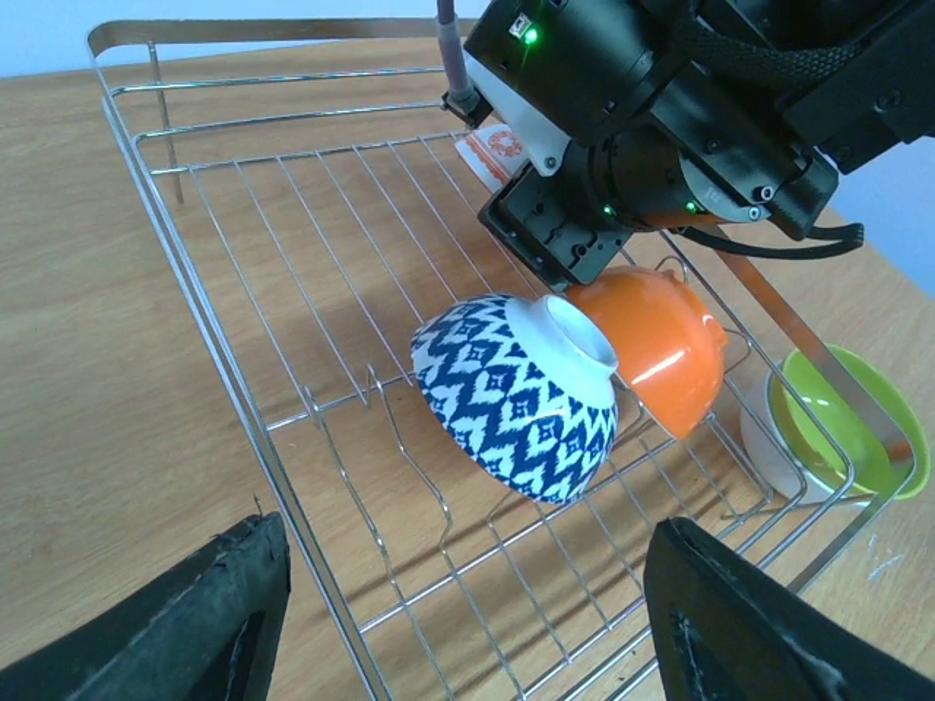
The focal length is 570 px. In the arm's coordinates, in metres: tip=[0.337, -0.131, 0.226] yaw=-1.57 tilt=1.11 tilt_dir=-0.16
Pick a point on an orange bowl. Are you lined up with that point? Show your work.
Orange bowl: at (666, 339)
Spot straight below the gripper: (324, 681)
Offset right in the picture ≈ 0.146 m
Offset up in the picture ≈ 0.156 m
Picture right, in the arm's axes = (cos(yaw), sin(yaw)) = (cos(-1.57), sin(-1.57)) = (0.001, -1.000)
Picture up, in the arm's axes = (-sin(yaw), cos(yaw)) = (1.000, 0.001)
Move = offset right × picture right + offset up × picture up = 0.146 × (0.001, -1.000) + 0.156 × (1.000, 0.001) = (0.156, -0.146) m
Target = tip + move = (0.337, -0.131) + (0.156, -0.146) = (0.493, -0.277) m
Distance to move = √(0.156² + (-0.146)²) = 0.214 m
Lined up (within 0.02 m)? 0.214 ≥ 0.02, so no
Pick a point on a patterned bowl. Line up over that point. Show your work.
Patterned bowl: at (514, 371)
Spot straight below the gripper: (324, 681)
Offset right in the picture ≈ 0.051 m
Offset up in the picture ≈ 0.107 m
Picture right, in the arm's axes = (cos(yaw), sin(yaw)) = (cos(-1.57), sin(-1.57)) = (0.001, -1.000)
Picture up, in the arm's axes = (-sin(yaw), cos(yaw)) = (1.000, 0.001)
Move = offset right × picture right + offset up × picture up = 0.051 × (0.001, -1.000) + 0.107 × (1.000, 0.001) = (0.107, -0.051) m
Target = tip + move = (0.337, -0.131) + (0.107, -0.051) = (0.444, -0.182) m
Distance to move = √(0.107² + (-0.051)²) = 0.119 m
Already lined up (within 0.02 m)? 0.119 ≥ 0.02, so no
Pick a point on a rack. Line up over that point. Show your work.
Rack: at (313, 205)
Spot straight below the gripper: (324, 681)
Offset right in the picture ≈ -0.056 m
Offset up in the picture ≈ 0.304 m
Picture right, in the arm's axes = (cos(yaw), sin(yaw)) = (cos(-1.57), sin(-1.57)) = (0.001, -1.000)
Picture up, in the arm's axes = (-sin(yaw), cos(yaw)) = (1.000, 0.001)
Move = offset right × picture right + offset up × picture up = -0.056 × (0.001, -1.000) + 0.304 × (1.000, 0.001) = (0.304, 0.056) m
Target = tip + move = (0.337, -0.131) + (0.304, 0.056) = (0.641, -0.075) m
Distance to move = √(0.304² + 0.056²) = 0.309 m
Already lined up (within 0.02 m)? 0.309 ≥ 0.02, so no
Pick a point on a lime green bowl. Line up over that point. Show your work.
Lime green bowl: at (804, 444)
Spot straight below the gripper: (324, 681)
Offset right in the picture ≈ 0.272 m
Offset up in the picture ≈ 0.136 m
Picture right, in the arm's axes = (cos(yaw), sin(yaw)) = (cos(-1.57), sin(-1.57)) = (0.001, -1.000)
Picture up, in the arm's axes = (-sin(yaw), cos(yaw)) = (1.000, 0.001)
Move = offset right × picture right + offset up × picture up = 0.272 × (0.001, -1.000) + 0.136 × (1.000, 0.001) = (0.136, -0.272) m
Target = tip + move = (0.337, -0.131) + (0.136, -0.272) = (0.473, -0.403) m
Distance to move = √(0.136² + (-0.272)²) = 0.304 m
Already lined up (within 0.02 m)? 0.304 ≥ 0.02, so no
